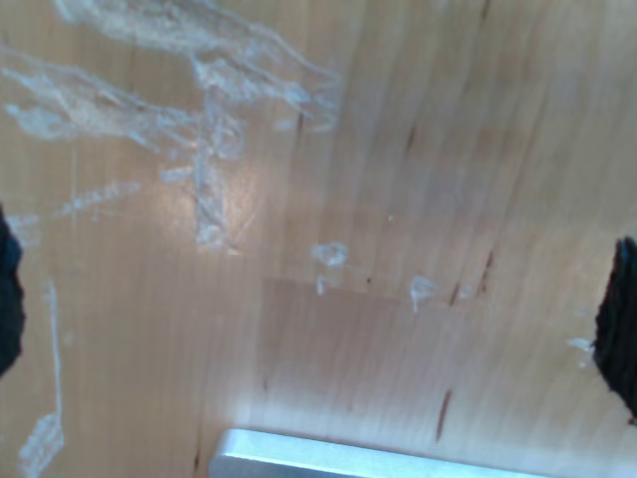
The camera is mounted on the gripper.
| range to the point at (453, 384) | 134mm. |
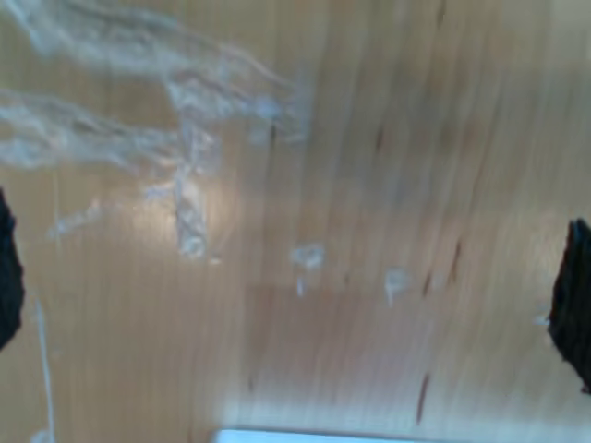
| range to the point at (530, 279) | 118mm. |
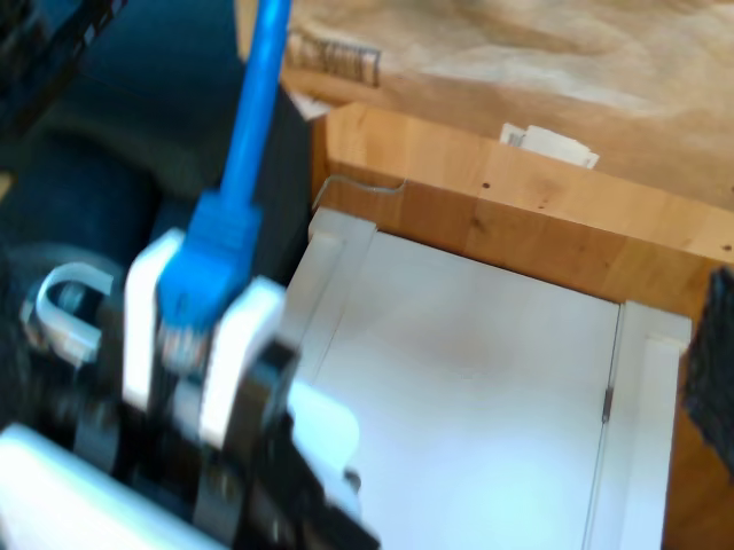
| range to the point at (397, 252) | 2264mm. |
